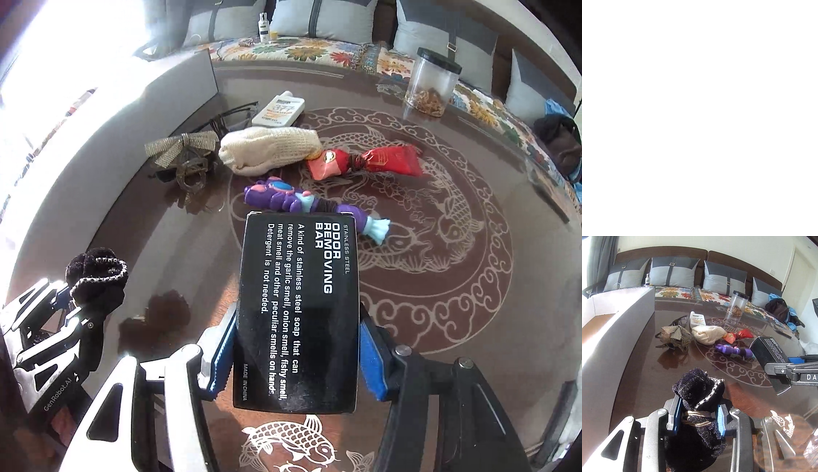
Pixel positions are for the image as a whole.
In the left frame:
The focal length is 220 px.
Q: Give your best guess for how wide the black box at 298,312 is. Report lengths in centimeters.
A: 5.4 cm.
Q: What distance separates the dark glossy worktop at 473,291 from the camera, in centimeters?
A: 16.9 cm.
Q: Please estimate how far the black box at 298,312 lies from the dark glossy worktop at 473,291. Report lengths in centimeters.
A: 19.2 cm.
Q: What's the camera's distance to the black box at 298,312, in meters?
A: 0.095 m.
